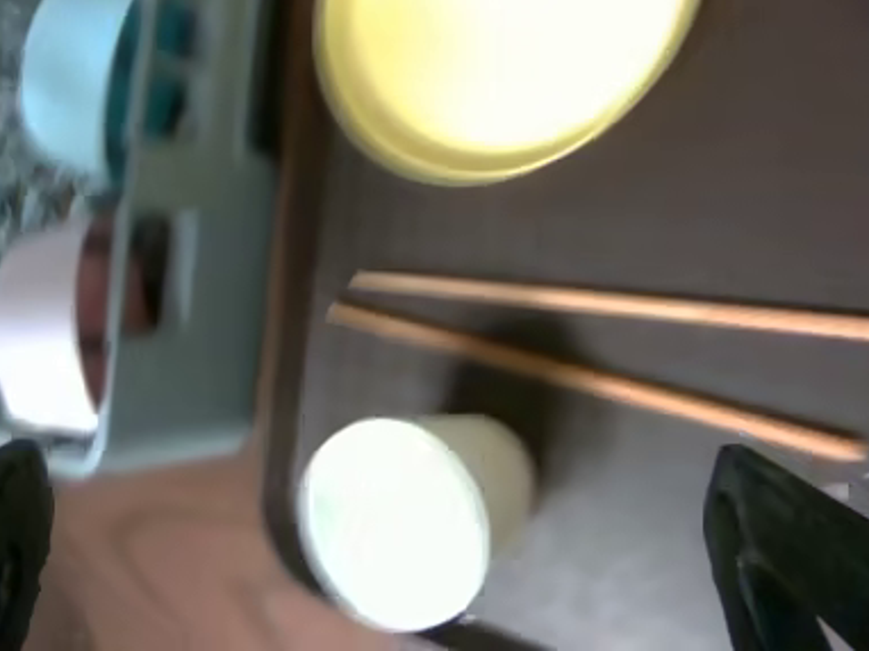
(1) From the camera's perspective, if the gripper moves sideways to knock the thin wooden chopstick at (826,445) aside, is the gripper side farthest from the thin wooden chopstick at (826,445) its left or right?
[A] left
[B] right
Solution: A
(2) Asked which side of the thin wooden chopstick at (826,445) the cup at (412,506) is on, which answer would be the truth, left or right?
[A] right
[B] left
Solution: B
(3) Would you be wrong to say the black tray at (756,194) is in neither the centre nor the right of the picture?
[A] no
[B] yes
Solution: B
